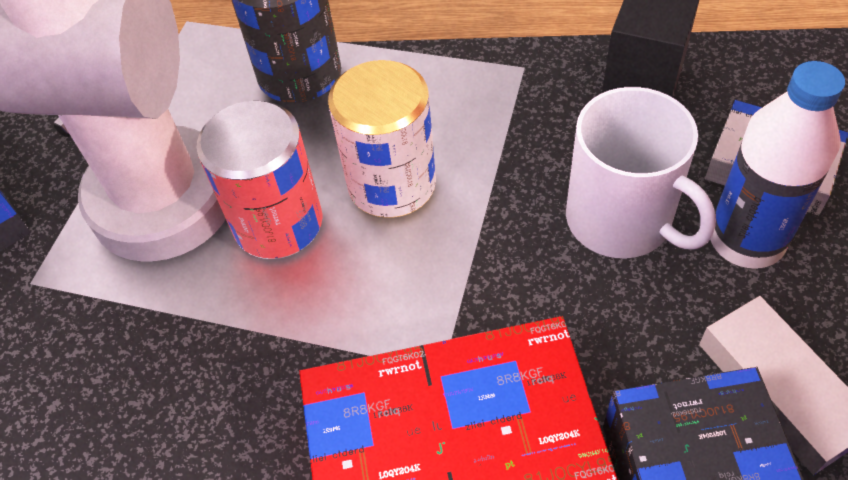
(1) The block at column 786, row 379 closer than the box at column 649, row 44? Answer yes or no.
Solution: Yes
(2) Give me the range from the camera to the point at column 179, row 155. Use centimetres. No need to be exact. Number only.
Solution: 65
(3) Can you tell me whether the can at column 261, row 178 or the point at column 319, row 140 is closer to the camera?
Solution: can at column 261, row 178
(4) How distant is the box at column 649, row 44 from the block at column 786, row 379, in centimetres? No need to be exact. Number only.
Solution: 28
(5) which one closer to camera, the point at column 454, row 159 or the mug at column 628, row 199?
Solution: mug at column 628, row 199
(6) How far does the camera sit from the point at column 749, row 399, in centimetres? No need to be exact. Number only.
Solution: 52
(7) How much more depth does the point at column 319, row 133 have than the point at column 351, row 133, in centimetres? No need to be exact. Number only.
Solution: 14
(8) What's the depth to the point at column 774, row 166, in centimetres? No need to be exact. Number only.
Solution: 55
